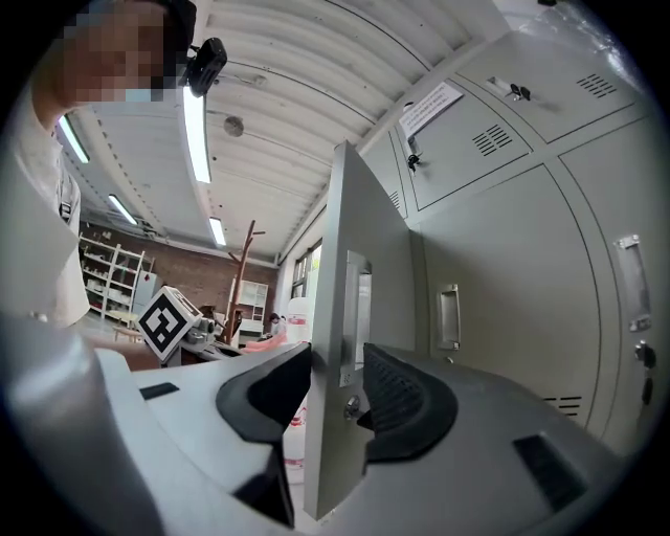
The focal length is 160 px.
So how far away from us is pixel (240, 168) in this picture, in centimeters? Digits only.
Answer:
174.7
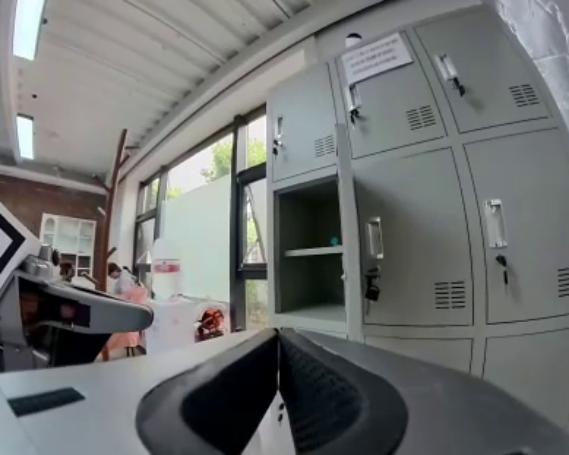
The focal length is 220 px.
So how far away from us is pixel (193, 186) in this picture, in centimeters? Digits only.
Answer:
257.5
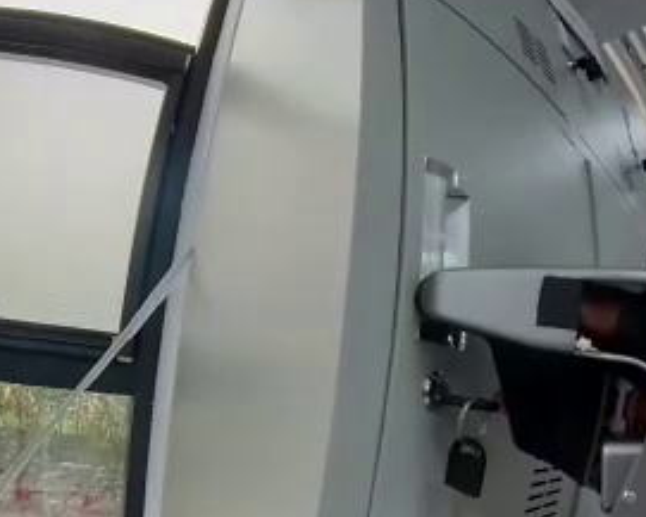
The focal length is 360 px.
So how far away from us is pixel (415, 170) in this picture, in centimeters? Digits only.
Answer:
21.4
